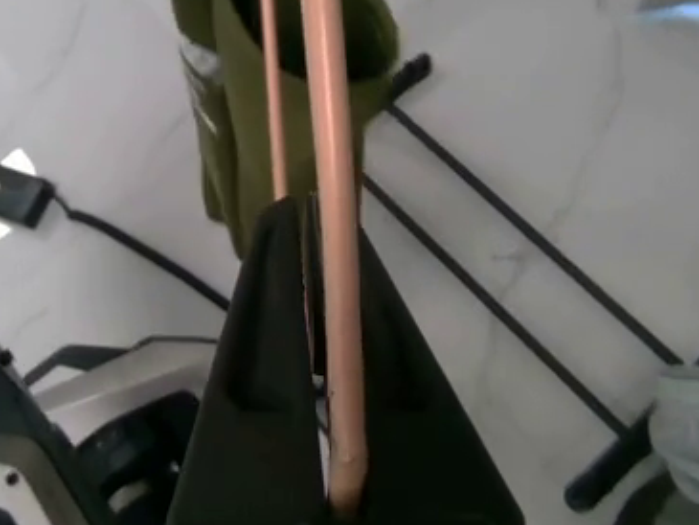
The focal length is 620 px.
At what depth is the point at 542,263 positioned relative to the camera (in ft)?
3.768

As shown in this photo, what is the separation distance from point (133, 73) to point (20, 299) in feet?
1.765

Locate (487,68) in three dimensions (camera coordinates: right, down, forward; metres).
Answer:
(0.272, -0.393, 1.285)

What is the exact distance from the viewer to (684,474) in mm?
684

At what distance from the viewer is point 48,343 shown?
3.503ft

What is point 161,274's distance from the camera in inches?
44.17

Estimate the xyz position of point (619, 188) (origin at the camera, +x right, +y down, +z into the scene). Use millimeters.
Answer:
(482, -136, 1201)

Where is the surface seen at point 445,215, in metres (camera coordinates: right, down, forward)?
(0.170, -0.088, 1.175)

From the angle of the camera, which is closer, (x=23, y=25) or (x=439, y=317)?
(x=439, y=317)

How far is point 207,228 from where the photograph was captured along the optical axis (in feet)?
3.796

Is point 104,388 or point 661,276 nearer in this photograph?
point 104,388

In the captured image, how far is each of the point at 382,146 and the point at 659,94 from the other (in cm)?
53.8

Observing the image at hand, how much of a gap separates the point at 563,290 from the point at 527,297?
0.206 feet

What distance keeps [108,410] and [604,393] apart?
0.775m

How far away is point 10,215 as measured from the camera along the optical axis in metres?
1.109

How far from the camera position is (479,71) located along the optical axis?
1.283 m

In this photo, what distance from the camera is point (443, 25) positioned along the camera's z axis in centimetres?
131.9

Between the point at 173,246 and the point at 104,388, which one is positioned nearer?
the point at 104,388

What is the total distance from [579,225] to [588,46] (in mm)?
394

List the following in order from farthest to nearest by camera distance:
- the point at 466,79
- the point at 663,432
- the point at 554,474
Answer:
the point at 466,79
the point at 554,474
the point at 663,432

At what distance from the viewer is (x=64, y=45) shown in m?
1.299

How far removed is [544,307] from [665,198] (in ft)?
1.016

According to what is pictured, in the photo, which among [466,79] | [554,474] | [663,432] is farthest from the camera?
[466,79]
